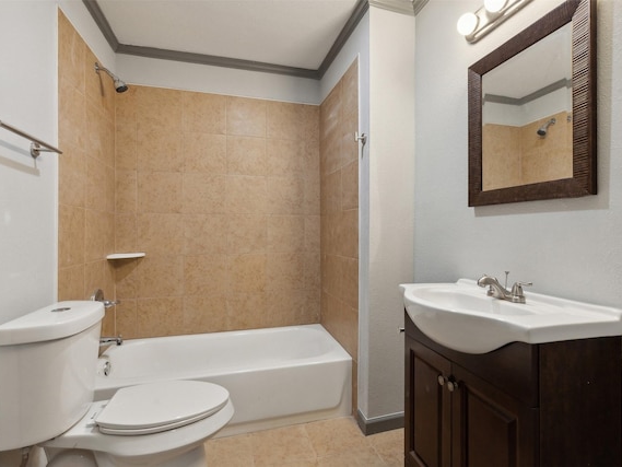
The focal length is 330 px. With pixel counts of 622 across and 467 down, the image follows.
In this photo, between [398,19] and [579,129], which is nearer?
[579,129]

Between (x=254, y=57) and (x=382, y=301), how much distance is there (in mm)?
2030

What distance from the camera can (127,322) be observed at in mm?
2438

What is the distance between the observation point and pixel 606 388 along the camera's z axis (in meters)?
0.85

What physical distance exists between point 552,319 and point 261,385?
156 centimetres

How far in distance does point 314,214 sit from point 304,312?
2.68 feet

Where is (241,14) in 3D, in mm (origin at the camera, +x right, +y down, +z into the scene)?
(-418, -1324, 2011)

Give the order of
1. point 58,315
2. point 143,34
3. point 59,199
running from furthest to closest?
point 143,34 → point 59,199 → point 58,315

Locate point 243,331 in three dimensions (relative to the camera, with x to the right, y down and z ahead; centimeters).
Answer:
(-52, 77, 258)

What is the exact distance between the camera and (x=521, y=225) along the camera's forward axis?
1.20 metres

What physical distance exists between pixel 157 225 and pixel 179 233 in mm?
160

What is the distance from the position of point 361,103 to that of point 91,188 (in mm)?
1680

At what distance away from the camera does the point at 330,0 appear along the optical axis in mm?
1863

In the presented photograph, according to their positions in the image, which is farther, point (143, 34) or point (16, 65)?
point (143, 34)

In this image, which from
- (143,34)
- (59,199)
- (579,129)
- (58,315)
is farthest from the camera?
(143,34)

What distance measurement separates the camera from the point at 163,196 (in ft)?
8.14

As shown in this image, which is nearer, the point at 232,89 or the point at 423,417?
the point at 423,417

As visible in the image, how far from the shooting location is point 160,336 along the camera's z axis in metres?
2.49

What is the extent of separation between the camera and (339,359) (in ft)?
6.72

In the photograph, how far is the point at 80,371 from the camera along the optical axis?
124cm

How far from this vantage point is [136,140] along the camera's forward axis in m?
2.43

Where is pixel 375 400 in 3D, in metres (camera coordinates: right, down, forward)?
(0.38, 0.96, 1.87)

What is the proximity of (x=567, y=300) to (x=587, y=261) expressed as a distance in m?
0.13
